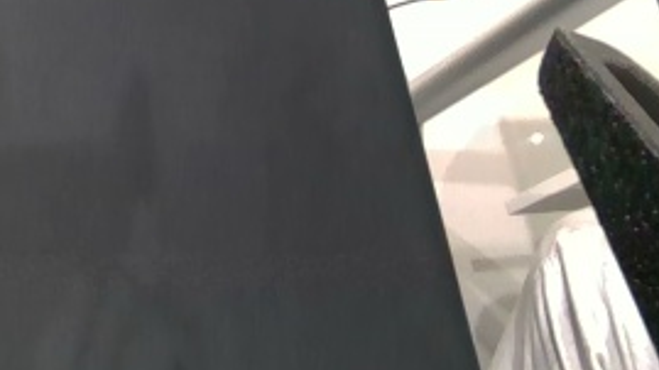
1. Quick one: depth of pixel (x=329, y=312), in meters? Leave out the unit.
0.40
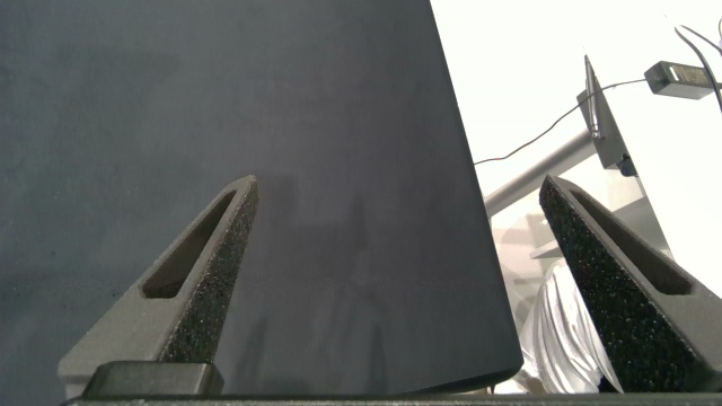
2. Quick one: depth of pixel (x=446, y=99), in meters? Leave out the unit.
0.49
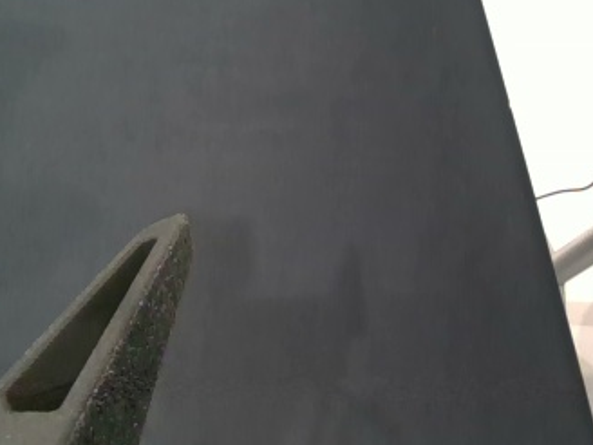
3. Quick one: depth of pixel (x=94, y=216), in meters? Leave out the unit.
0.37
